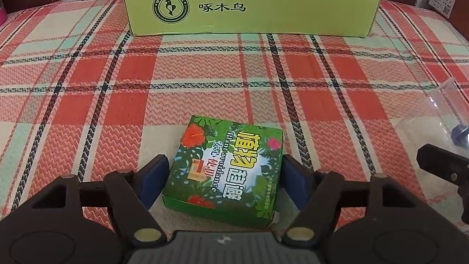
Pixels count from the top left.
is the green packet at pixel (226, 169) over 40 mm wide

yep

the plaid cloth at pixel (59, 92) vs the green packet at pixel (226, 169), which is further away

plaid cloth

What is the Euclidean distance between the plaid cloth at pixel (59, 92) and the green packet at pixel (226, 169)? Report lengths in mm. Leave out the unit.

173

